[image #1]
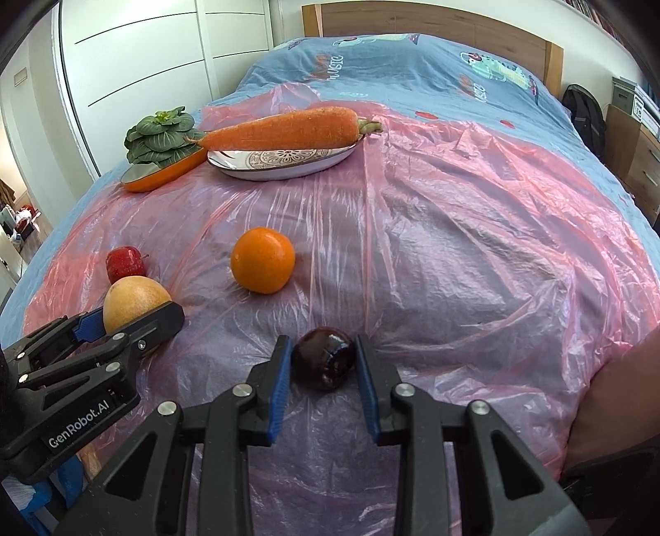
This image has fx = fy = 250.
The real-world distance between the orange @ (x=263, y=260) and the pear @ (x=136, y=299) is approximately 7.7 cm.
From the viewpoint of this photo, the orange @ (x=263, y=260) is 13.1 cm away.
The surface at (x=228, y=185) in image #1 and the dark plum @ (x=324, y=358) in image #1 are 19.6 cm apart.
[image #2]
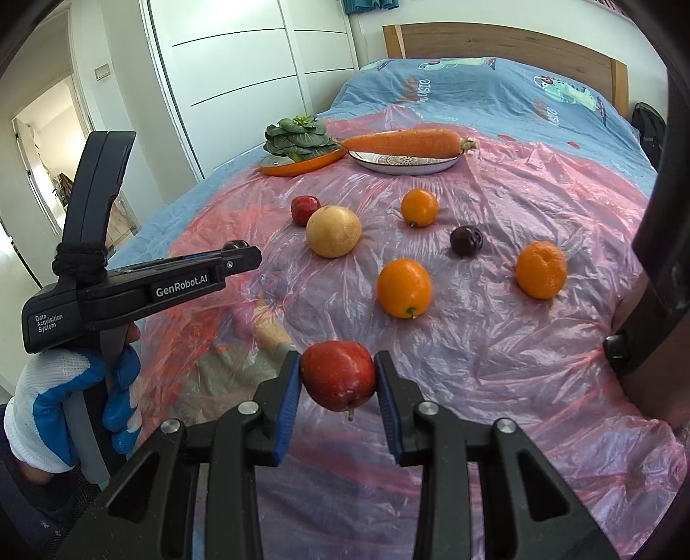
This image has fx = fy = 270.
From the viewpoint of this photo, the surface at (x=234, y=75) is 78.1 cm away.
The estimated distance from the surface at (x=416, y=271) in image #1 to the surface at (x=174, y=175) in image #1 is 30.9 cm.
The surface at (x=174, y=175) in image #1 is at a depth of 27.1 cm.
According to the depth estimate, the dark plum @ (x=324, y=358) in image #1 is 10.5 cm from the camera.
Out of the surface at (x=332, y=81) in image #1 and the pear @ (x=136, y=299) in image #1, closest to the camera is the pear @ (x=136, y=299) in image #1.
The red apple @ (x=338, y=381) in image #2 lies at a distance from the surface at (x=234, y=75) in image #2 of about 124.0 cm.
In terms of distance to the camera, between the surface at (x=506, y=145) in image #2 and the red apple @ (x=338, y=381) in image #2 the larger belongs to the surface at (x=506, y=145) in image #2.
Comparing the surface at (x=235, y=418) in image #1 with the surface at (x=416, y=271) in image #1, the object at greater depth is the surface at (x=416, y=271) in image #1.
